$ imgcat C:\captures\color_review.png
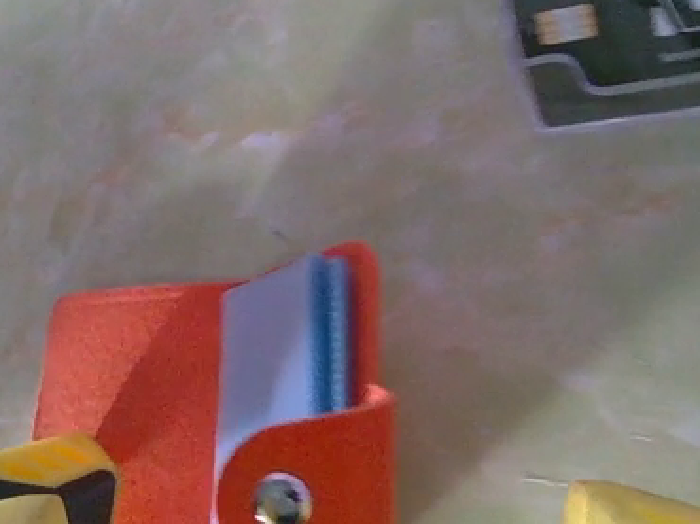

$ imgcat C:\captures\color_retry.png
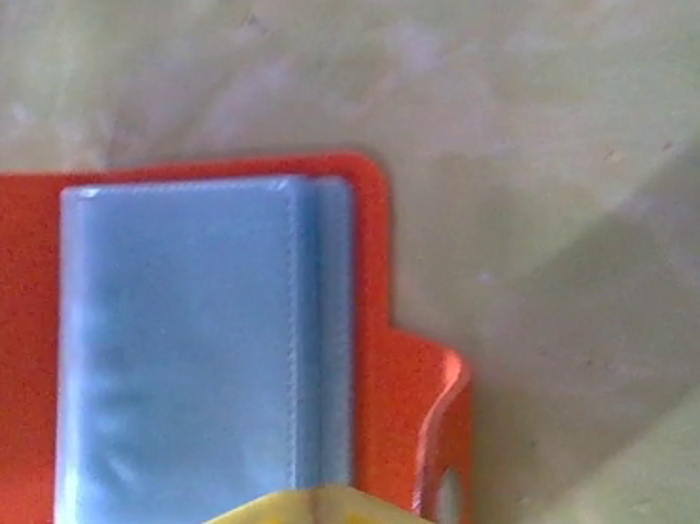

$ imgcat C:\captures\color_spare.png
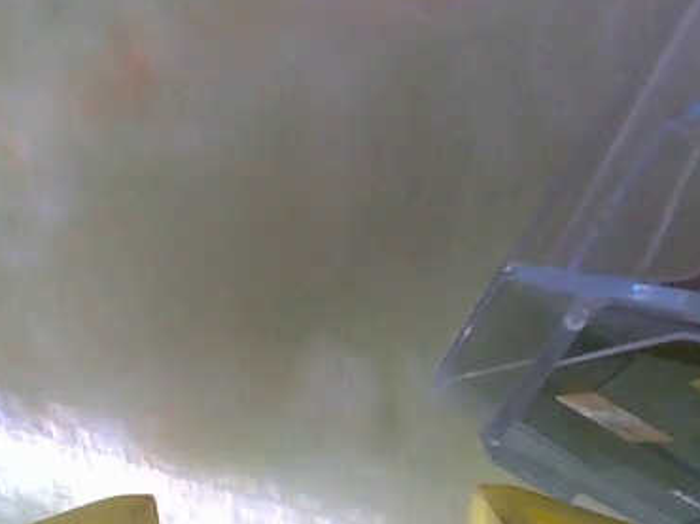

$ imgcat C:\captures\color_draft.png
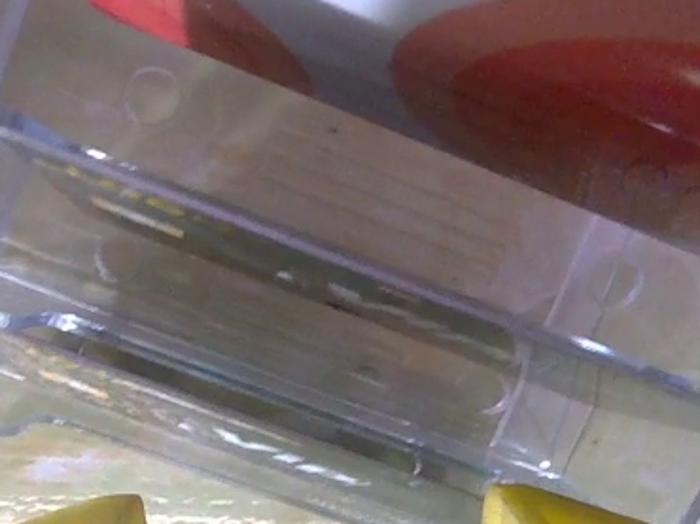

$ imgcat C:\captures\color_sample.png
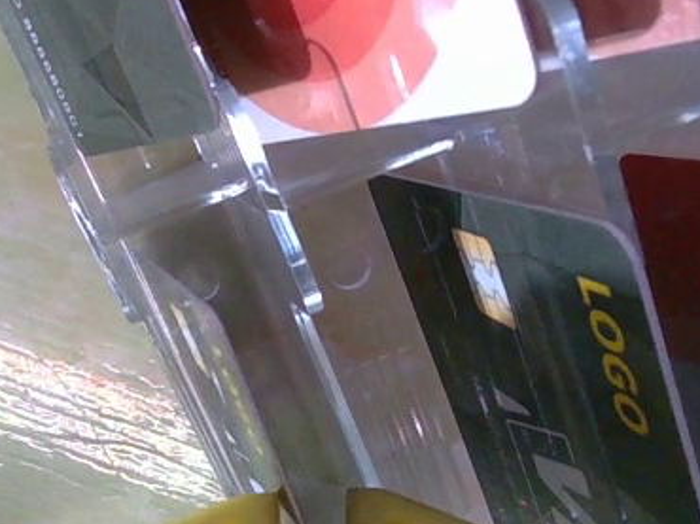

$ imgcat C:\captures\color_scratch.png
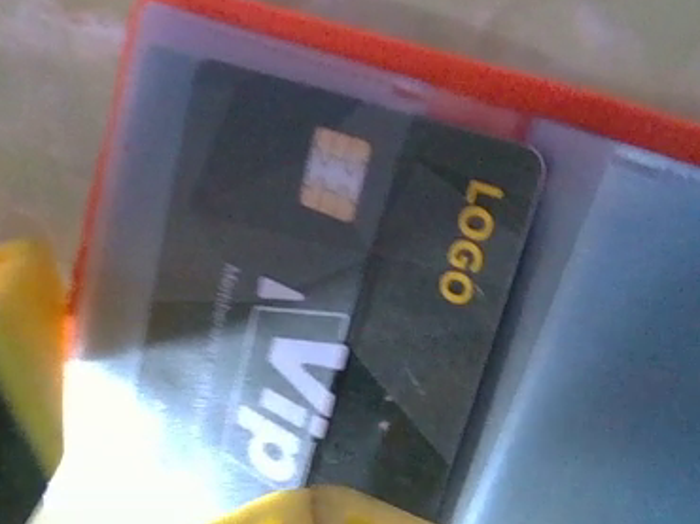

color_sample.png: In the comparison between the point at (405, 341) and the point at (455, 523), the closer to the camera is the point at (455, 523).
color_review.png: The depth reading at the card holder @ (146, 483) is 20.8 cm.
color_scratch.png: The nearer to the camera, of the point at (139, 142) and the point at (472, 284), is the point at (472, 284).
